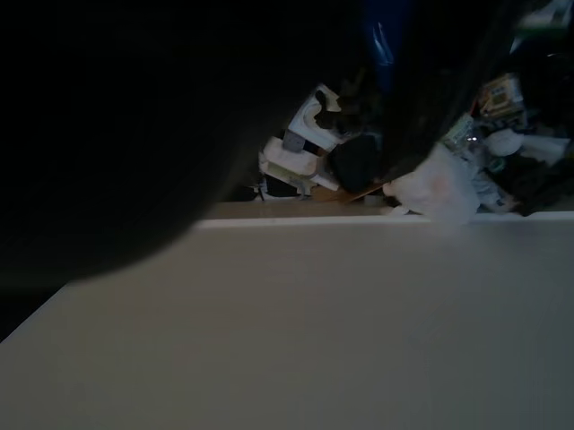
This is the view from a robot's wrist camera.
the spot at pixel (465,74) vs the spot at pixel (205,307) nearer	The spot at pixel (465,74).
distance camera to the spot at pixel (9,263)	10.2 cm.
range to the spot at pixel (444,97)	6.5 cm.
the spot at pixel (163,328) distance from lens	11.1 cm.
